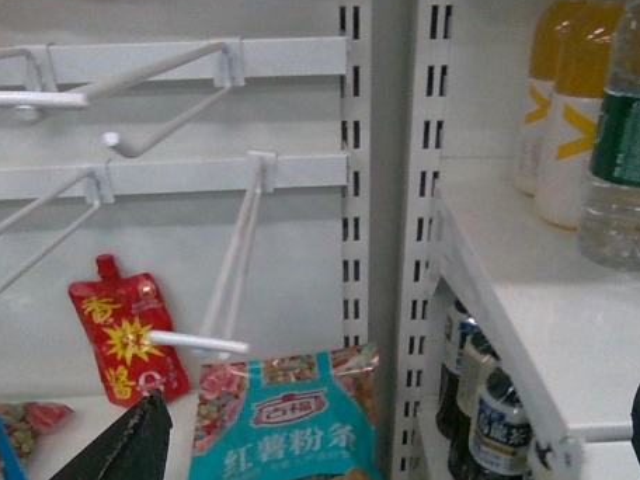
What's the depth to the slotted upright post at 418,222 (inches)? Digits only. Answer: 23.0
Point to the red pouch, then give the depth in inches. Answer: 125,341, 23.6 inches
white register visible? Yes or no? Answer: no
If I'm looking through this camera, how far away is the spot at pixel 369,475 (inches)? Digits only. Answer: 18.8
